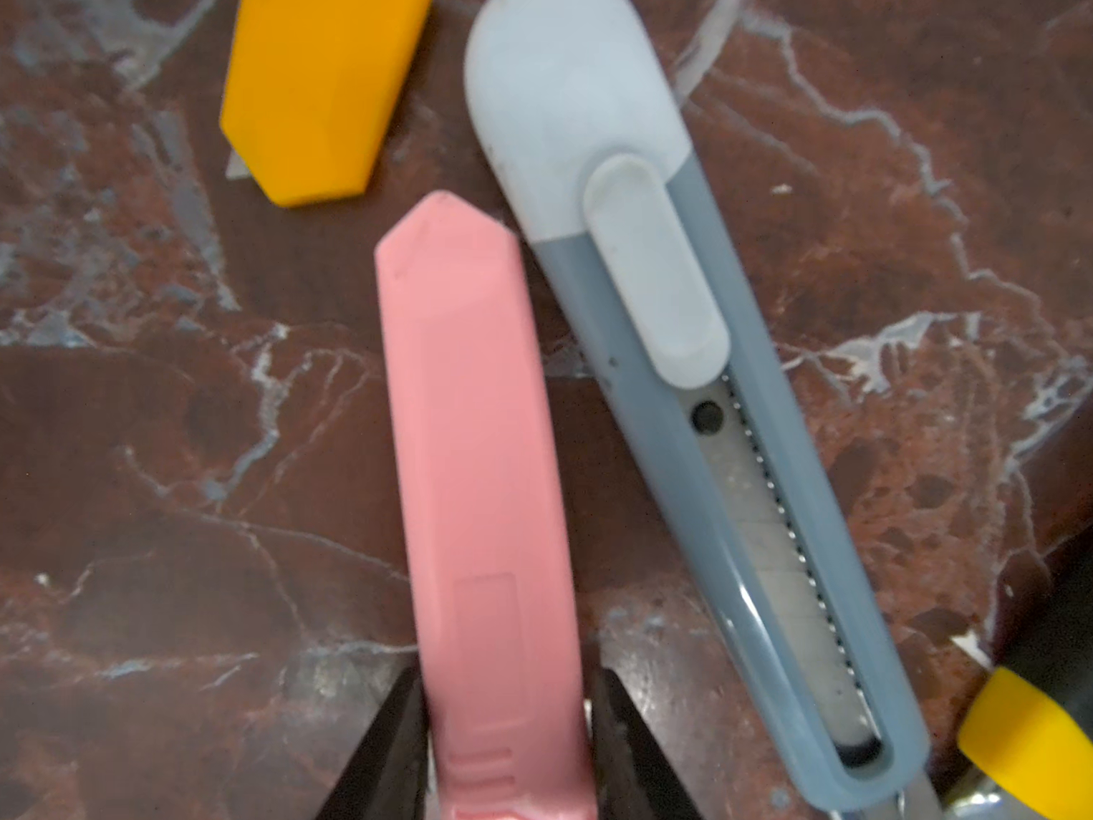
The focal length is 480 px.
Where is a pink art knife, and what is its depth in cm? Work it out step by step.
Pixel: (478, 442)
Endpoints: (404, 536), (565, 517)
Size in pixels = √((565 - 404)² + (536 - 517)²) = 162 px
Real size ≈ 2.6 cm
Distance from the camera = focal length · real size / size in pixels = 480 · 2.6 / 162 = 7.7 cm
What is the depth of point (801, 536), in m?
0.083
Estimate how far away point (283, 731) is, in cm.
9.7
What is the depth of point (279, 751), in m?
0.098
